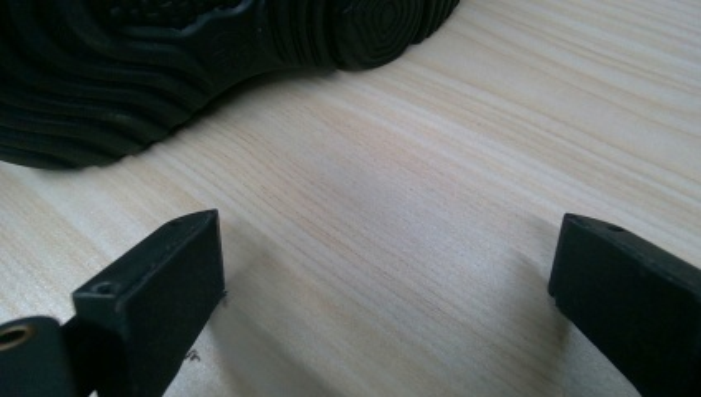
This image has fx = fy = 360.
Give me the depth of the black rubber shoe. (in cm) 9.4 cm.
